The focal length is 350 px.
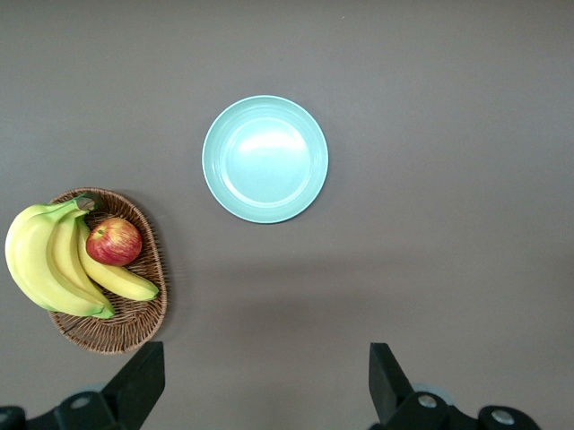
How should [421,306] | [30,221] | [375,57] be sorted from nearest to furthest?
[30,221], [375,57], [421,306]

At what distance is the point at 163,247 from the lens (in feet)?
1.918

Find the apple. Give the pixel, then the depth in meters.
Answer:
(113, 240), 0.511 meters

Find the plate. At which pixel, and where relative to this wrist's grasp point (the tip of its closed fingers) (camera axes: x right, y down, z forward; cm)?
(264, 160), offset (-3.1, -15.6, 39.9)

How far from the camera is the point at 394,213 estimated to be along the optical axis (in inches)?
22.33

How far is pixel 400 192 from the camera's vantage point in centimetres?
56.4

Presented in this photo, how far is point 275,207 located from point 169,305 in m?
0.250

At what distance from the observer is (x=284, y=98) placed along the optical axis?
0.554 metres

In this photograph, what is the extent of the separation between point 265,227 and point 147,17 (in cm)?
38.5

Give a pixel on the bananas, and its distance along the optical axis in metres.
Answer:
(44, 265), 0.485 metres

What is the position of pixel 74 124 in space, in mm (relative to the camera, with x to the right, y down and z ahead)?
(-354, -157, 568)

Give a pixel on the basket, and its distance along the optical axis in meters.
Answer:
(134, 318), 0.591 meters

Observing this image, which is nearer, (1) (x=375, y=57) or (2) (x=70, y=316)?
(1) (x=375, y=57)

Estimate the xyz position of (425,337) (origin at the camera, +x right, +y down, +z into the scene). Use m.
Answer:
(0.230, 0.201, 0.586)

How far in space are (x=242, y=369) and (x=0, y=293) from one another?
0.443 m

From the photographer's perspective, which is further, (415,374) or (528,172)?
(415,374)

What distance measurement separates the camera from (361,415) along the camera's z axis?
604mm

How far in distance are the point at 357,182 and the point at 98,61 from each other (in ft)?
1.518

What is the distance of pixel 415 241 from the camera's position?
0.571 metres

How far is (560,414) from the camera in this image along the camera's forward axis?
23.24 inches

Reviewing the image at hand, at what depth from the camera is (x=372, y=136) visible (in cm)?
55.6
